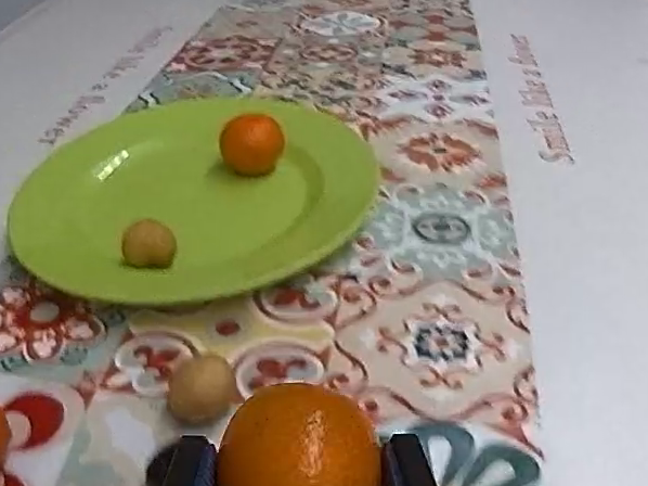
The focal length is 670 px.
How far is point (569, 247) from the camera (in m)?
0.351
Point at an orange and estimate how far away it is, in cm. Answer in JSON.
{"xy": [297, 464], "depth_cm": 10.7}
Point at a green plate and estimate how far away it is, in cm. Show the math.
Location: (243, 234)
Endpoints: (10, 239), (375, 161)
Span in the image = √((375 - 10)² + (239 - 161)²) = 373 px
True span ≈ 21.7 cm
Depth = focal length × true span / span in the image = 670 × 21.7 / 373 = 39.0 cm
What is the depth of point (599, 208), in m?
0.380
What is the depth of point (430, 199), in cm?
39.4
